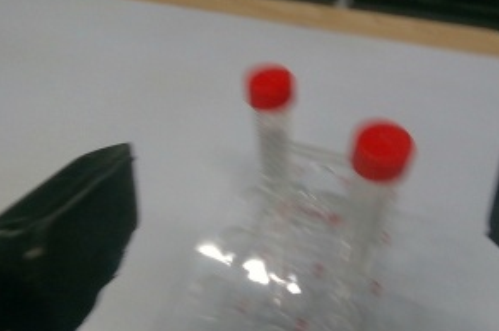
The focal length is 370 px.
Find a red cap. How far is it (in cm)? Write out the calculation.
Pixel: (385, 142)
Opposite edges: (382, 121), (382, 180)
Apparent span = 180 - 121 = 59 px
Actual span ≈ 2.1 cm
Distance = focal length · actual span / apparent span = 370 · 2.1 / 59 = 13.2 cm
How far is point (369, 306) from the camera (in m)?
0.211
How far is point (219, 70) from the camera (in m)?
0.378
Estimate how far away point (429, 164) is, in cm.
28.4
